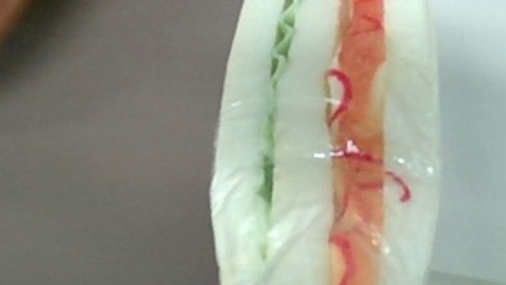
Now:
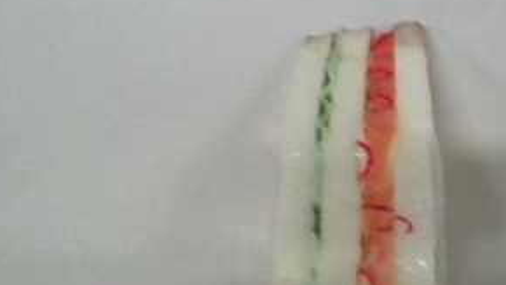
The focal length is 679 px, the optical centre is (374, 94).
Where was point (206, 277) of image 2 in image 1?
[489, 134]
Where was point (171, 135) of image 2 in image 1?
[487, 33]
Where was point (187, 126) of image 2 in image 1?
[500, 29]
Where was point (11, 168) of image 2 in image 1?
hidden
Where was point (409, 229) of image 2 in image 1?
moved
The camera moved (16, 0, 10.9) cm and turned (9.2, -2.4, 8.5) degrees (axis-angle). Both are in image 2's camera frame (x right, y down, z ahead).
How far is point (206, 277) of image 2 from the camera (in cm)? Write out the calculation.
Same point in image 1: (489, 134)
Lens distortion: small
Corrected for the turn = (489, 134) rotated by (-9.2, 2.4, -8.5) degrees = (534, 225)
Parallax in x = 534 − 206 = 328 px
Pixels from centre = 534 − 374 = 160 px
Depth = (focal length × move right − pixels from centre × move ahead) / parallax = (679 × 16 − 160 × 10.9) / 328 = (10864 − 1744) / 328 = 9120 / 328 = 27.8 cm
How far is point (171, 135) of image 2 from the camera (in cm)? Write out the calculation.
Same point in image 1: (487, 33)
Lens distortion: small
Corrected for the turn = (487, 33) rotated by (-9.2, 2.4, -8.5) degrees = (514, 124)
Parallax in x = 514 − 171 = 343 px
Pixels from centre = 514 − 374 = 140 px
Depth = (focal length × move right − pixels from centre × move ahead) / parallax = (679 × 16 − 140 × 10.9) / 343 = (10864 − 1526) / 343 = 9338 / 343 = 27.2 cm
